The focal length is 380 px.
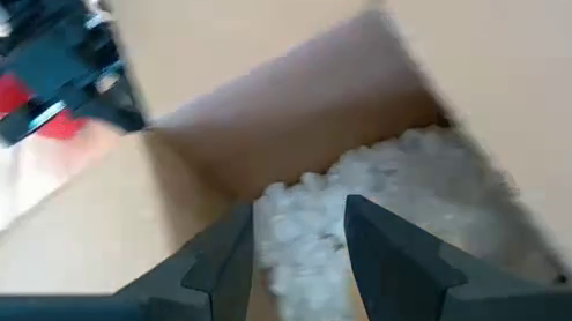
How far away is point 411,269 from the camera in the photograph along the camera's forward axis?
0.230 ft

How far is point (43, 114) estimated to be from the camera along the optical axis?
0.944 feet

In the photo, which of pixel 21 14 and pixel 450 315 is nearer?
pixel 450 315

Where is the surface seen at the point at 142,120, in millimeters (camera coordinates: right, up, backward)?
(-127, 35, -326)

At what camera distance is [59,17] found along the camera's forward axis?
0.26 meters

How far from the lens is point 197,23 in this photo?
23.1 cm

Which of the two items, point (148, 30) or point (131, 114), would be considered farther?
point (131, 114)

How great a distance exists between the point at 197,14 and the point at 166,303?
0.746ft

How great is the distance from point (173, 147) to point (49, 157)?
0.41m

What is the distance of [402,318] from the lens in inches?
2.92

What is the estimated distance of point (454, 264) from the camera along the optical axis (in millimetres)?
69

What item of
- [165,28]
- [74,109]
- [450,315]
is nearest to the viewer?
[450,315]

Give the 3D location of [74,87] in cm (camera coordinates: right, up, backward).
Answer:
(-15.9, 5.5, -27.3)

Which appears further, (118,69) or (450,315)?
(118,69)

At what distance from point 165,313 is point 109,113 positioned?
308 millimetres

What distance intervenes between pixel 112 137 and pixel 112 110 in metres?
0.26

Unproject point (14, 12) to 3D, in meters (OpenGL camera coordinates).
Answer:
(-0.193, 0.106, -0.254)

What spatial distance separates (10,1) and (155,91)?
13.6 cm

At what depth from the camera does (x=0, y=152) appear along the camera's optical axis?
0.56 metres

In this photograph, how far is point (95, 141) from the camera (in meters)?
0.54

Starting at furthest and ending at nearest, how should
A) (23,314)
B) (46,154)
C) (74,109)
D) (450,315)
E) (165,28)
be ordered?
(46,154), (74,109), (165,28), (450,315), (23,314)

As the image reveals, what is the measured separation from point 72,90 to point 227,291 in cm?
26.5

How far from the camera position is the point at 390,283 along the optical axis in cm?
7.9
